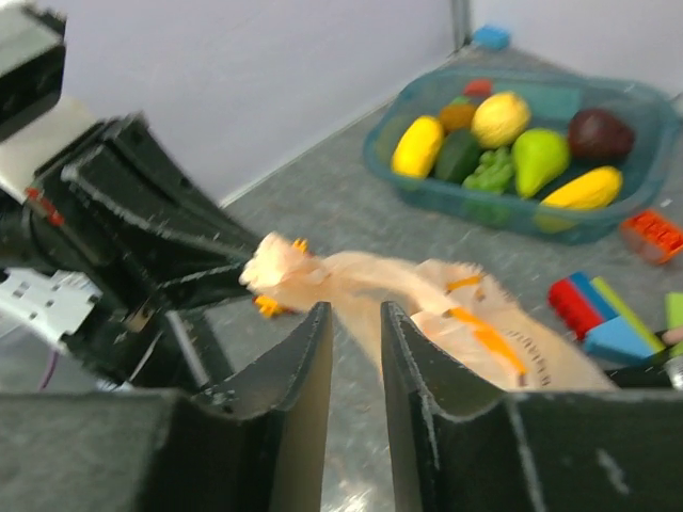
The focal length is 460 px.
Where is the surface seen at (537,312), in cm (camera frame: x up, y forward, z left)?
(-6.4, 51.3, -22.3)

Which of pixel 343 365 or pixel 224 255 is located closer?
pixel 224 255

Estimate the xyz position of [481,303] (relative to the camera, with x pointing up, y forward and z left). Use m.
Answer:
(-0.041, 0.394, -0.122)

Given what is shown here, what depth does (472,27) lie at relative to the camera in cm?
89.1

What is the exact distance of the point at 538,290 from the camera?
0.528m

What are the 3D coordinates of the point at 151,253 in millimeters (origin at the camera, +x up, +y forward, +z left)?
(1, 246, 100)

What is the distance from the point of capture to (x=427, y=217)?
64.2 centimetres

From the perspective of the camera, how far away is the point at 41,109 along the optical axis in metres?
0.209

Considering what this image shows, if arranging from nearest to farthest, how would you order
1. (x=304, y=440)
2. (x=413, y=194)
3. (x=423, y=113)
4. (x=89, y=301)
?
(x=304, y=440), (x=89, y=301), (x=413, y=194), (x=423, y=113)

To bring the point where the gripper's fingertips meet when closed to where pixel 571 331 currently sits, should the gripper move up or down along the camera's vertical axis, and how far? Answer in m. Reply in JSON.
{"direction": "down", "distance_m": 0.064}

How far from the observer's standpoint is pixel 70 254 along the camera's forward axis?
0.231m

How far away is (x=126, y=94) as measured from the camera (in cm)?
67.4

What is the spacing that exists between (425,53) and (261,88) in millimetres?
348

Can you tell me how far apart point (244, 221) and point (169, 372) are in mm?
268

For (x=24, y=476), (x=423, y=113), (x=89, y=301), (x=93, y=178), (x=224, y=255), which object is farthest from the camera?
(x=423, y=113)

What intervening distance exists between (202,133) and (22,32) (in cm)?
60.0

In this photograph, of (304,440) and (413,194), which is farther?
(413,194)

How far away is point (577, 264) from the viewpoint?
1.754 feet

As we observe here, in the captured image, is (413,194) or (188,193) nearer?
(188,193)

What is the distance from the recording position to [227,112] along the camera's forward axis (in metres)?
0.770

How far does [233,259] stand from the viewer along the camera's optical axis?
242mm

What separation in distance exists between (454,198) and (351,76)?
1.396ft

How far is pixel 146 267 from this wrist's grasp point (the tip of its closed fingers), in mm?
148

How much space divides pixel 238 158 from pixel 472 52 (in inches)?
18.84

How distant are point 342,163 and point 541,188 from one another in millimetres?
318

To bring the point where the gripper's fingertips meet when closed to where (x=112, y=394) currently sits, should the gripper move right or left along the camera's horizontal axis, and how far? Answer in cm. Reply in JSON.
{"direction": "left", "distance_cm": 2.3}

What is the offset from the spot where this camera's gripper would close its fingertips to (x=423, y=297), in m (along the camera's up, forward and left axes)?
(-0.007, 0.124, -0.044)
